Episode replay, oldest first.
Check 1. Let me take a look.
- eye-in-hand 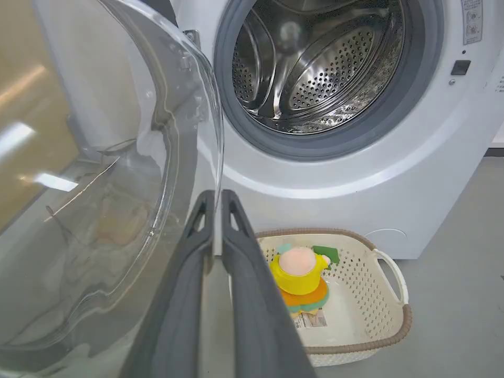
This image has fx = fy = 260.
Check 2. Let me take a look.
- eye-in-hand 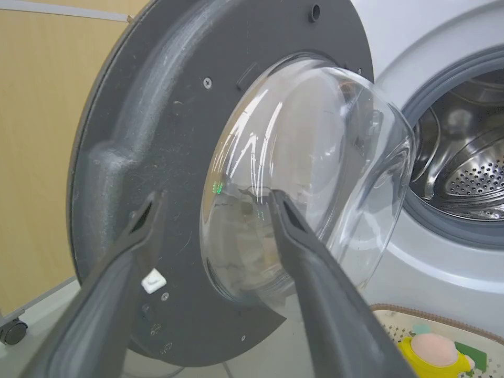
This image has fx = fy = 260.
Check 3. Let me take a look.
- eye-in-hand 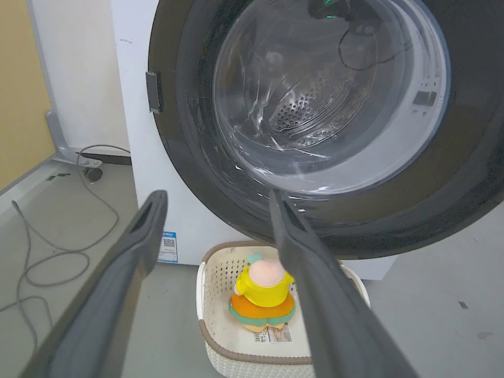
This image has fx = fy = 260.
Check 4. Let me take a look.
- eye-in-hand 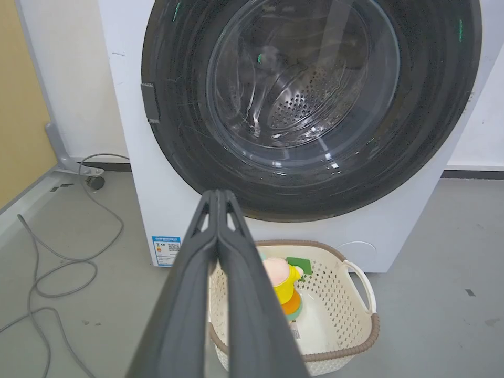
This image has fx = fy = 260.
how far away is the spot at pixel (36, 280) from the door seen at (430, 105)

0.983m

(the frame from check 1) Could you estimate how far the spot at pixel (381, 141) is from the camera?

0.490m

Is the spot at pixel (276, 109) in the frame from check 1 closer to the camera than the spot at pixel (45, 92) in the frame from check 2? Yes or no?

no

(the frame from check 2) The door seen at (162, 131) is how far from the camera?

0.175m

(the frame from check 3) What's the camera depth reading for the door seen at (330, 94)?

0.469m

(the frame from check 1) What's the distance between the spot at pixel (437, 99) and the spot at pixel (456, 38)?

0.092m

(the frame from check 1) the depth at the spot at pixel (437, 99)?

0.440m

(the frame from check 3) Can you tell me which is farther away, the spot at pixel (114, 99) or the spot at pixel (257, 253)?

the spot at pixel (114, 99)

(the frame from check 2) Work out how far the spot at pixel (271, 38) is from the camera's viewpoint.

0.224m

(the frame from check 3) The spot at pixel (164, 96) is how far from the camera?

0.393m

